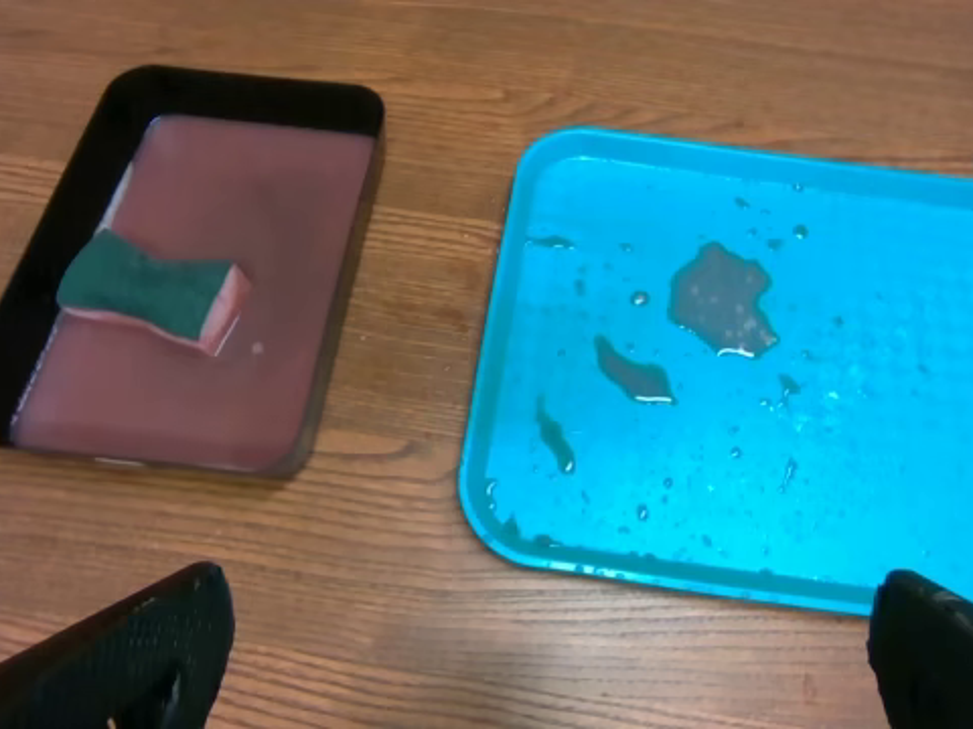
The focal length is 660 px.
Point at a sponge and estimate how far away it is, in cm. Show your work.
Pixel: (173, 296)
Endpoints: (71, 265), (238, 313)
Size in pixels = sqrt((238 - 71)**2 + (313 - 265)**2) = 174 px
Real size ~ 9.7 cm
Distance from the camera = focal length * real size / size in pixels = 660 * 9.7 / 174 = 36.8 cm
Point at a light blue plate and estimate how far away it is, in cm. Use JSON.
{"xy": [957, 458], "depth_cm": 39.1}
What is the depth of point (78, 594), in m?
0.34
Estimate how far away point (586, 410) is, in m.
0.39
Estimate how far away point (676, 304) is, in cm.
42.4
